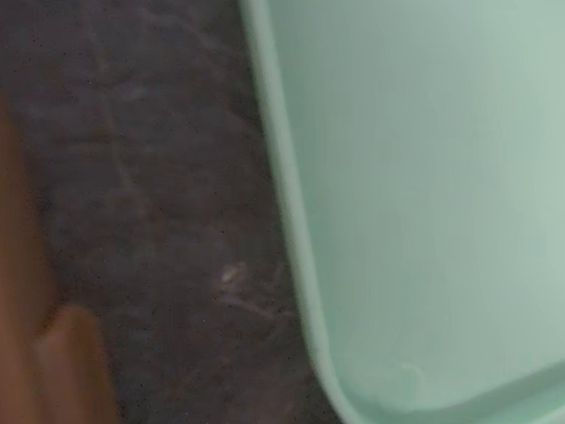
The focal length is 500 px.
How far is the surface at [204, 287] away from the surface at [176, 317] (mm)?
5
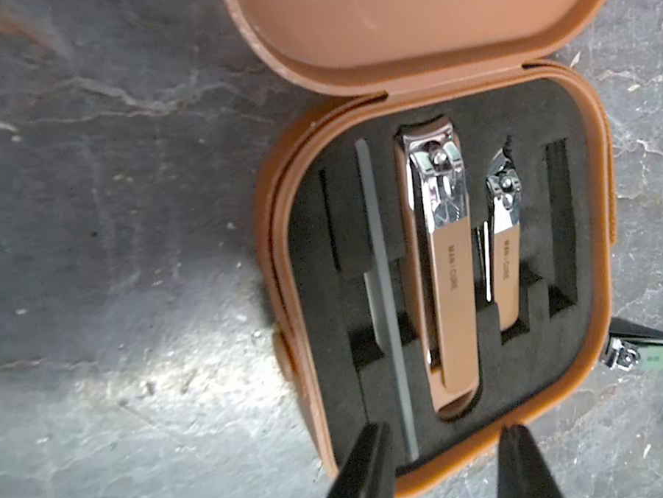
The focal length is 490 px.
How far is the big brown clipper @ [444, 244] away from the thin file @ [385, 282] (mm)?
18
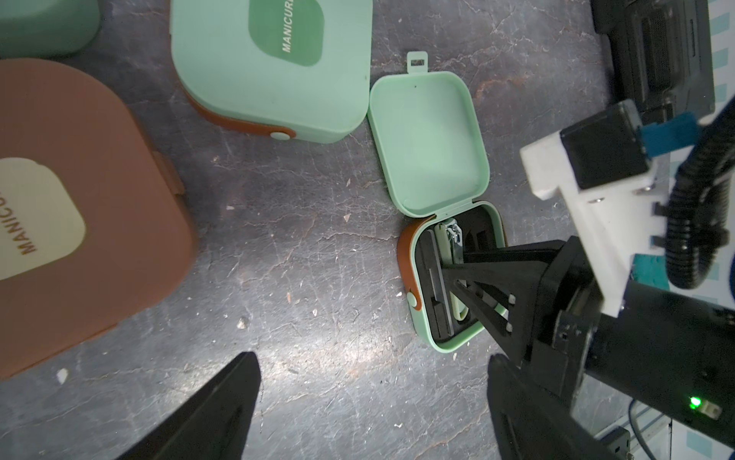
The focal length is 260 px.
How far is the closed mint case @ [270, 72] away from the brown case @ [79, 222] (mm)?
108
